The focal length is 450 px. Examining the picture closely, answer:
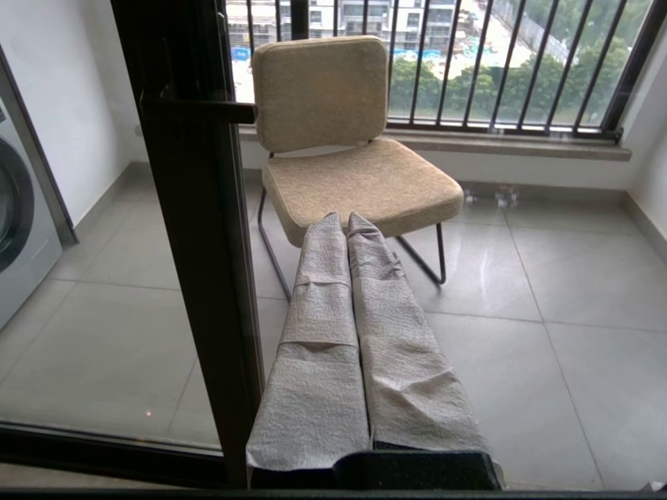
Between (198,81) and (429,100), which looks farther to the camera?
(429,100)

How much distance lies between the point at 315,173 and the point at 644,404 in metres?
1.254

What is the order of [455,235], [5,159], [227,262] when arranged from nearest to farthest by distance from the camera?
[227,262] → [5,159] → [455,235]

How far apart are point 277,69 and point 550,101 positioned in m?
1.262

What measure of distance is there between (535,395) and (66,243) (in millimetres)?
1799

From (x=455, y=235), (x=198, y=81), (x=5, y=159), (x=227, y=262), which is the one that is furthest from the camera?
(x=455, y=235)

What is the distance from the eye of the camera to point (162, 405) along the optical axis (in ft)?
4.324

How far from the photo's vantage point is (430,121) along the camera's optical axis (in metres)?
2.175

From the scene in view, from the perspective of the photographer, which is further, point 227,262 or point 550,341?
point 550,341

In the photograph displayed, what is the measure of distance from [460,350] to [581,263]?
0.719 meters

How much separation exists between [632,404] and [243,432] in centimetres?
118.6

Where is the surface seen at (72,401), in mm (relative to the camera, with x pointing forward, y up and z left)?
(1311, -458, 790)

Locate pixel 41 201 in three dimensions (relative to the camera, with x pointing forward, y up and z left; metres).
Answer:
(1.597, 0.179, 1.072)

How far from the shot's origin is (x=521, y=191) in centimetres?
223.9

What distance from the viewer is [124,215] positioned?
6.543ft

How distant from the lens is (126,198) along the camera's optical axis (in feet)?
6.868

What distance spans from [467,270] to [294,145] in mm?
829

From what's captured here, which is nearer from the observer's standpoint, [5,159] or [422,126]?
[5,159]

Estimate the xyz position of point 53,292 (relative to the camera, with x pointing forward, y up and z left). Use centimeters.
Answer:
(164.1, -16.0, 106.0)

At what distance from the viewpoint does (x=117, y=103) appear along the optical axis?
2.111 metres

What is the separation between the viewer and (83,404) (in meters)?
1.301

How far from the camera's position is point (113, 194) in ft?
6.909

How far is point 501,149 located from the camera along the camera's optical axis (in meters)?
2.101
